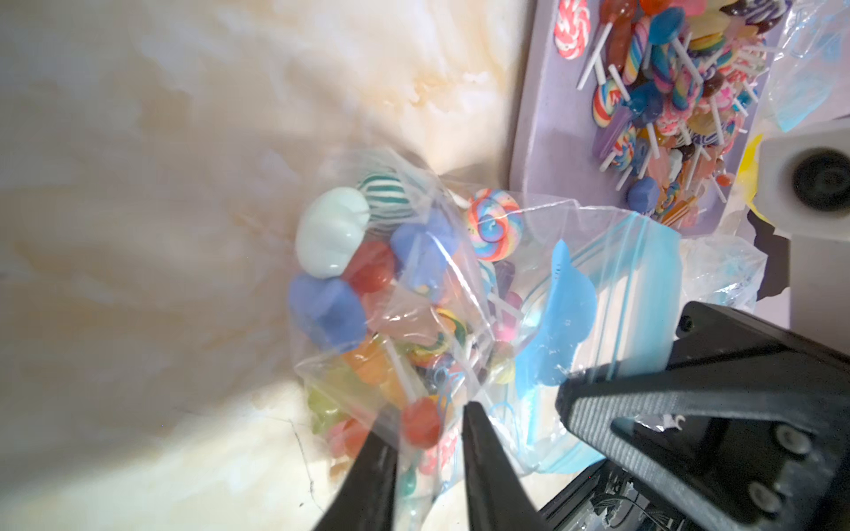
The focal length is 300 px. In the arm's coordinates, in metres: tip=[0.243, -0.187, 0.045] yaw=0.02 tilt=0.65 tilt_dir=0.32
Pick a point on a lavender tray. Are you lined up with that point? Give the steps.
Lavender tray: pixel (553, 164)
Going straight down, the gripper lands at: (427, 424)
Error right in the image ≈ 0.101 m
Error up in the image ≈ 0.074 m
Image right, in the arm's axes = (cos(yaw), sin(yaw)) = (cos(0.02), sin(0.02)) = (1.000, 0.020)
Image up, in the arm's axes = (-sin(yaw), cos(yaw)) = (-0.020, 1.000)
Move = error right * image right + error up * image up = 0.101 * (1.000, 0.020) + 0.074 * (-0.020, 1.000) = (0.100, 0.076) m
New position = tip + move = (0.243, -0.187) + (0.100, 0.076) = (0.343, -0.111) m
Length of the move = sqrt(0.100^2 + 0.076^2) = 0.126 m
Lined up (within 0.02 m)? 0.126 >= 0.02, so no
